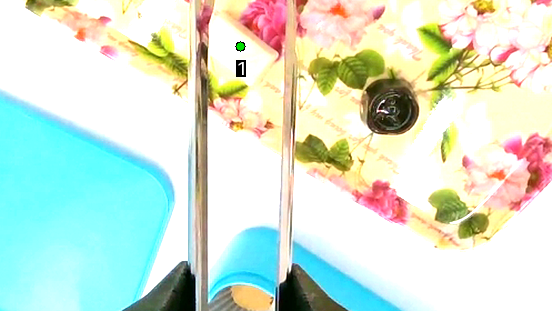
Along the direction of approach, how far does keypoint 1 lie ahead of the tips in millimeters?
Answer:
117 millimeters
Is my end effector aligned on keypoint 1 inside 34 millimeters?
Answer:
Yes
